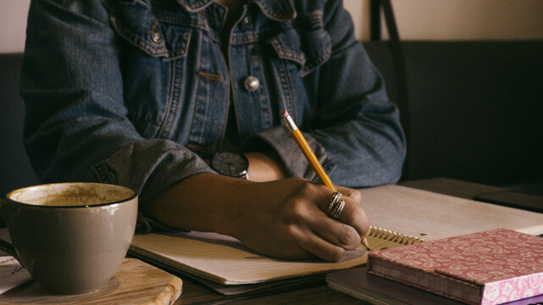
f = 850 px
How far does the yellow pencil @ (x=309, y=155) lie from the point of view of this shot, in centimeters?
83.7 cm
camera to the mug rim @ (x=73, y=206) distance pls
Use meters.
0.667 m
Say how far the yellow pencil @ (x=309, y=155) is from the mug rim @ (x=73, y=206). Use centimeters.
26.1 cm
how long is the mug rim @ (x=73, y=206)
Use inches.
4.2 in
